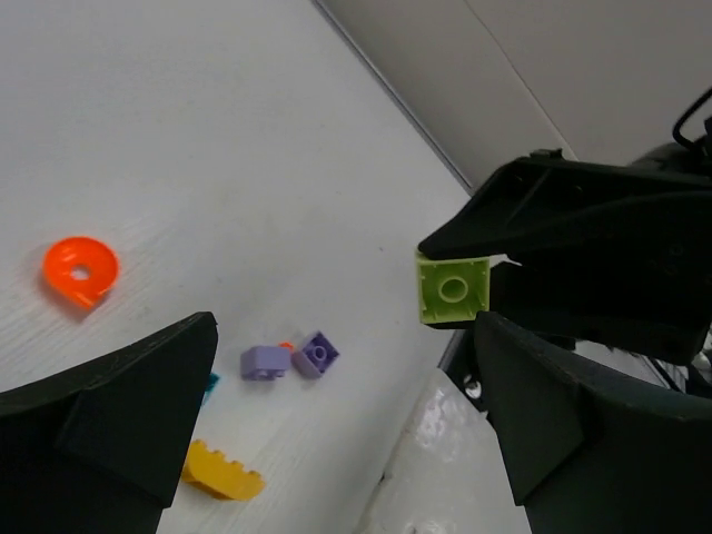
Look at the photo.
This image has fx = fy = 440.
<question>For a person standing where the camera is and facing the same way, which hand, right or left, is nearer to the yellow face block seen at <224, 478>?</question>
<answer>left</answer>
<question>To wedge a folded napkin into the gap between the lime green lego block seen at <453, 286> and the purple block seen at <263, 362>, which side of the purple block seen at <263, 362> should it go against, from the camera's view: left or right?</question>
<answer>right</answer>
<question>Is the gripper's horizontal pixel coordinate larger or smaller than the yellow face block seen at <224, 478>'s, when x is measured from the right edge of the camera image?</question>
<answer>smaller</answer>
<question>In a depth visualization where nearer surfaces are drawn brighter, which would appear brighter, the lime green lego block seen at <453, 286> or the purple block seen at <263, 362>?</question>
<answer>the lime green lego block</answer>
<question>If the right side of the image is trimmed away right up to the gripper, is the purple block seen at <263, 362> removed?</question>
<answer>no</answer>
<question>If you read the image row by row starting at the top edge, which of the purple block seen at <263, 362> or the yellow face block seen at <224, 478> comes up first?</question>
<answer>the purple block</answer>
